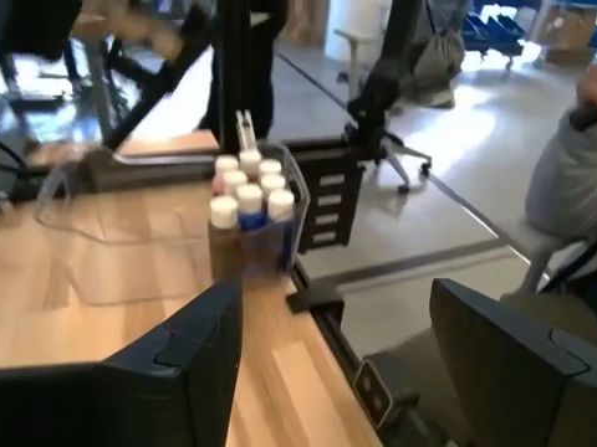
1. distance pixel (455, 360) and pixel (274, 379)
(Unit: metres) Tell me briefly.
The real-world distance between pixel (455, 360) and pixel (274, 379) is approximately 0.297 metres.
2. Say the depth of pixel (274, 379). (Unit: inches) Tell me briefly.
Pixel (274, 379) appears at a camera distance of 14.2 inches.
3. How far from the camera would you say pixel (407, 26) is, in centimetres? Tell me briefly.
Pixel (407, 26) has a depth from the camera of 60.0 centimetres.
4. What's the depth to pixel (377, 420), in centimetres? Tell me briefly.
From where the picture was taken, pixel (377, 420) is about 31.7 centimetres away.
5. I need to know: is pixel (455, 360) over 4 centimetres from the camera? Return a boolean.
true
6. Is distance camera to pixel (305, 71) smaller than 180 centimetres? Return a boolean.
false
